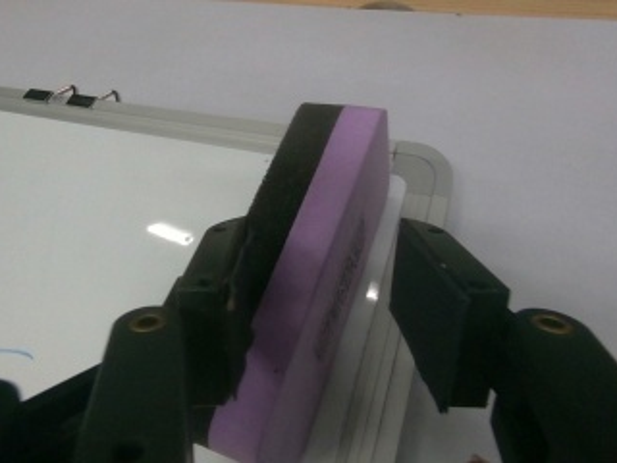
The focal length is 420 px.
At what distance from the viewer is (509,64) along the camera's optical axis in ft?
0.709

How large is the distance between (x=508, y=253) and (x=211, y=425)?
132 millimetres

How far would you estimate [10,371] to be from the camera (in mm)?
158

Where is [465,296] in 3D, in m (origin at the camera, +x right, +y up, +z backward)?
(0.026, -0.011, -0.072)

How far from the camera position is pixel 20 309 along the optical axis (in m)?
0.171

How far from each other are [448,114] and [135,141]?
0.155 metres

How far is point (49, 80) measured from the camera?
263 millimetres

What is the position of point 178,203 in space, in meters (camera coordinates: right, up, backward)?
(-0.059, 0.013, -0.187)

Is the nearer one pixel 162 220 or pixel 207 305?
pixel 207 305

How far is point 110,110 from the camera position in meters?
0.222

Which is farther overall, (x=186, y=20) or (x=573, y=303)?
(x=186, y=20)

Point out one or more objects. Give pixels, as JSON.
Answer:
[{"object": "purple-and-black eraser", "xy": [311, 269]}]

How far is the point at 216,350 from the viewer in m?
0.073

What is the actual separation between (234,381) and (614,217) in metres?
0.164

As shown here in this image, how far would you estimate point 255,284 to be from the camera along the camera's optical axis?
9.1 centimetres

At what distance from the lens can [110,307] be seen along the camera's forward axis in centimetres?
16.6

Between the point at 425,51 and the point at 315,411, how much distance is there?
0.192 meters

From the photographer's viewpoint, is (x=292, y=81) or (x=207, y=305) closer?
(x=207, y=305)
